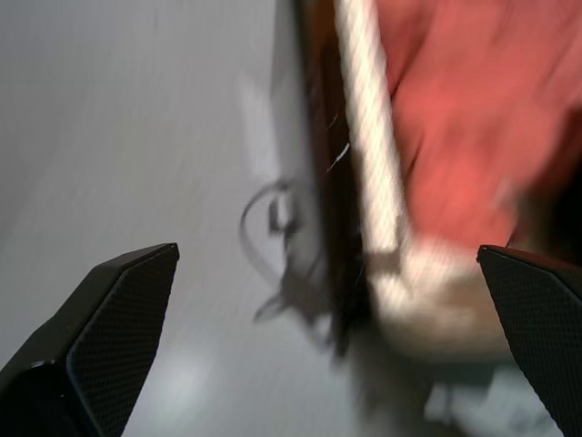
What depth would a depth sensor at the camera report for the coral-red cloth seen at (455, 119)?
263 millimetres
Tell me the depth offset from pixel (426, 325) to pixel (351, 232).
67 millimetres
So how far away from us is pixel (438, 93) in this picture?
262 millimetres
Quick one: depth of pixel (546, 247)?
261 millimetres
